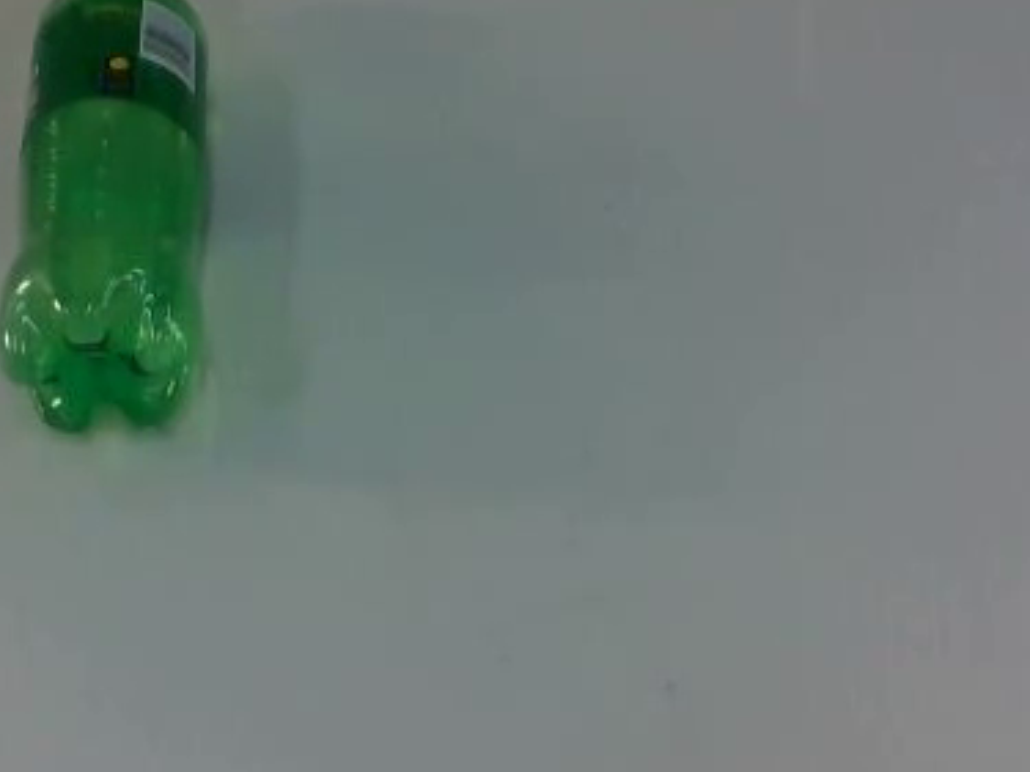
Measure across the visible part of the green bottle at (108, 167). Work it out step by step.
Physical size ≈ 5.9 cm
Endpoints: (23, 163), (207, 172)
Apparent size = √((207 - 23)² + (172 - 163)²) = 184 px
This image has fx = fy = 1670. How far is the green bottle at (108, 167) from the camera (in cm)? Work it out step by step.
Distance from the camera = focal length × physical size / apparent size = 1670 × 5.9 / 184 = 53.5 cm
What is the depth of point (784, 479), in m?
0.501
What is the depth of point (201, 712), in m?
0.453
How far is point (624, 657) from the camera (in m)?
0.461
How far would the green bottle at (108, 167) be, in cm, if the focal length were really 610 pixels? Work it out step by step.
Distance from the camera = focal length × physical size / apparent size = 610 × 5.9 / 184 = 19.6 cm
